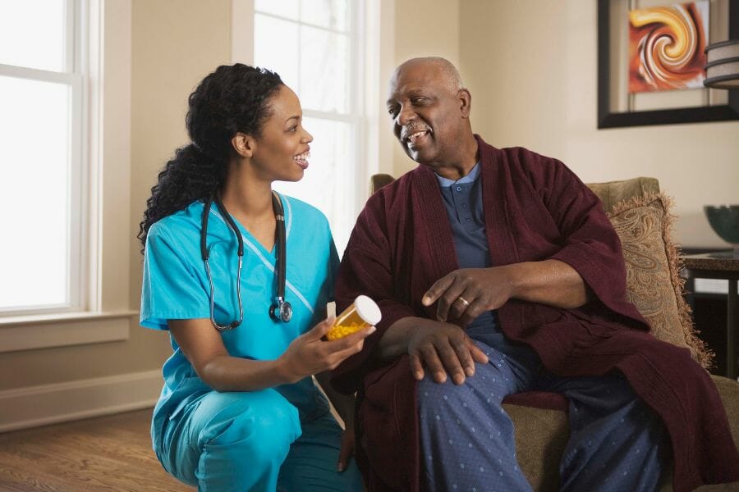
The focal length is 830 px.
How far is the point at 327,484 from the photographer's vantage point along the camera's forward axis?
1718mm

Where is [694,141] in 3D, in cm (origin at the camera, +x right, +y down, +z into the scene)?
(172, -56, 438)

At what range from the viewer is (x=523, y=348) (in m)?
1.82

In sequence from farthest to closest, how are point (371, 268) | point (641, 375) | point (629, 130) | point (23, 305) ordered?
point (629, 130)
point (23, 305)
point (371, 268)
point (641, 375)

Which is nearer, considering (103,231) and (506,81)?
(103,231)

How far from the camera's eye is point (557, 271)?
178cm

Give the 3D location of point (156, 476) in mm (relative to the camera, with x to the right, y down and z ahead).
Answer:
(-660, 716, 2557)

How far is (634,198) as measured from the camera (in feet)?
7.39

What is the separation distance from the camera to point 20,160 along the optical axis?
3.31 meters

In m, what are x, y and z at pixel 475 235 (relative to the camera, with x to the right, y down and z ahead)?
(0.26, -0.02, 1.99)

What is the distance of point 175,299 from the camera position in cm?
164

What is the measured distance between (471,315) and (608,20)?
349 cm

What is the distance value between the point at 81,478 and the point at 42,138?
149 cm

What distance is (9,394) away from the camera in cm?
309

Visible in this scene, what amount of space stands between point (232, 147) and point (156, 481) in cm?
121

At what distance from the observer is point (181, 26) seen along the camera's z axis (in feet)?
11.9

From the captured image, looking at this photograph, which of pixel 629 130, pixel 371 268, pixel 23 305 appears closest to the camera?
pixel 371 268

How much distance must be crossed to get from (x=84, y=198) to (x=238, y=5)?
119cm

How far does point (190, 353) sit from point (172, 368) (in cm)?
19

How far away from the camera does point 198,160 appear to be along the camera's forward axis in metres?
1.84

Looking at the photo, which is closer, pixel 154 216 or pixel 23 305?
pixel 154 216

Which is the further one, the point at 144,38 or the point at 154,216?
the point at 144,38

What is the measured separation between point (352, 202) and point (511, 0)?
1.61m
